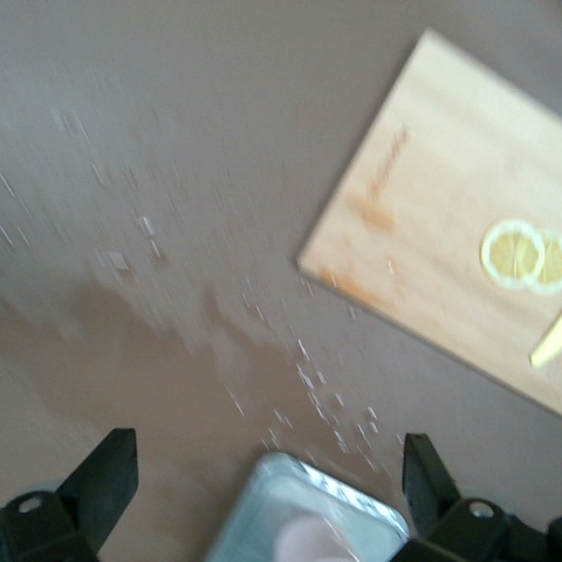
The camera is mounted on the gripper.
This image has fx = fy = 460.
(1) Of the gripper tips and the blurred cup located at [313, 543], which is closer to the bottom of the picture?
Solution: the blurred cup located at [313, 543]
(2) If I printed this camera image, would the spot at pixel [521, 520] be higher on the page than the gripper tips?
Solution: no
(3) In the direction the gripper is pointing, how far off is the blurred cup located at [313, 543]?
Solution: 15.5 centimeters
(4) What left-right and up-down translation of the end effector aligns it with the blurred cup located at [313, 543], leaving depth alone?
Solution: 2.0 centimeters to the right, 14.1 centimeters down
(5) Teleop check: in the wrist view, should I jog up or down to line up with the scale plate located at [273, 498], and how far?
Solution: 12.7 centimeters down
